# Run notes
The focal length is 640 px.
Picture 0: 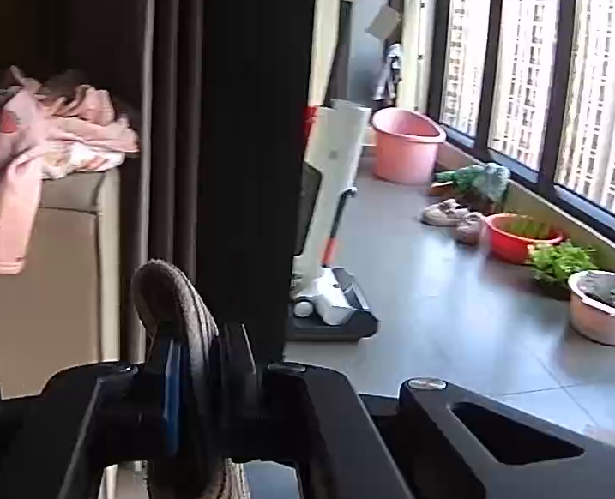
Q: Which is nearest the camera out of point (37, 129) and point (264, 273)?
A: point (37, 129)
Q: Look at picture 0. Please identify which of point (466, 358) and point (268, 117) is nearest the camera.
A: point (268, 117)
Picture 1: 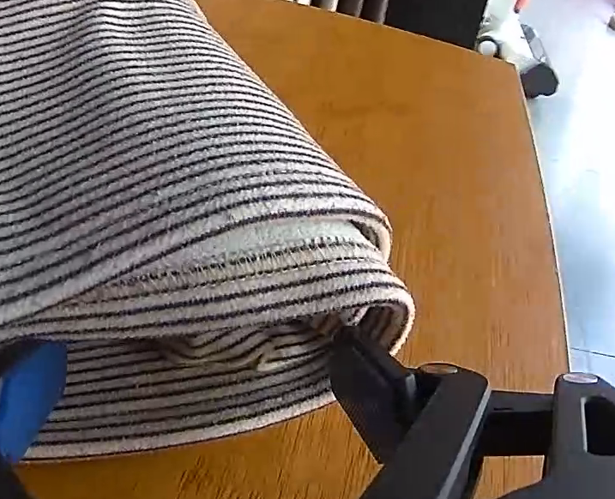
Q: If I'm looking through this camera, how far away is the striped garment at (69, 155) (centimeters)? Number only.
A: 14
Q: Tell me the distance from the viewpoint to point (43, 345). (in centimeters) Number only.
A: 11
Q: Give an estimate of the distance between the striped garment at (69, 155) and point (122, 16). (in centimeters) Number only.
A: 6
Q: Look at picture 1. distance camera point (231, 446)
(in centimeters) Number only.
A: 17
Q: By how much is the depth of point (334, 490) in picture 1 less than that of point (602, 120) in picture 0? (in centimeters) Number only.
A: 235
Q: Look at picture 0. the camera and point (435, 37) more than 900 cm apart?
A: no
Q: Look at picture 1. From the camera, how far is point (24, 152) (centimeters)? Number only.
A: 14
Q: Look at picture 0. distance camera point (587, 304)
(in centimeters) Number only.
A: 198
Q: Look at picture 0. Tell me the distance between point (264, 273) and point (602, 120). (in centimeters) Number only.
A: 184
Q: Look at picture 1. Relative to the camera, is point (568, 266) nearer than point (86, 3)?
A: no
